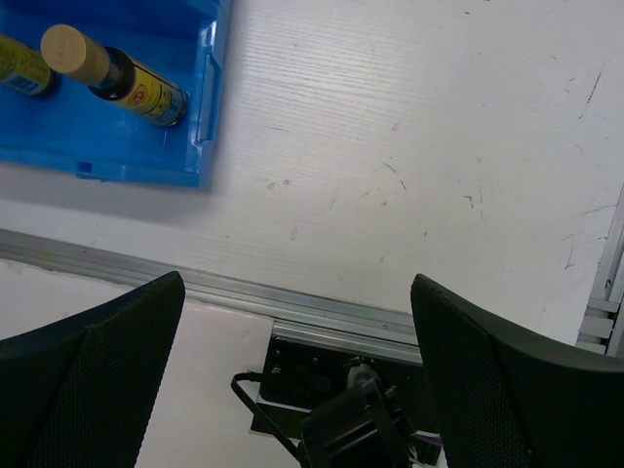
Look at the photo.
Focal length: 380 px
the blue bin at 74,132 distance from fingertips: 34.5 cm
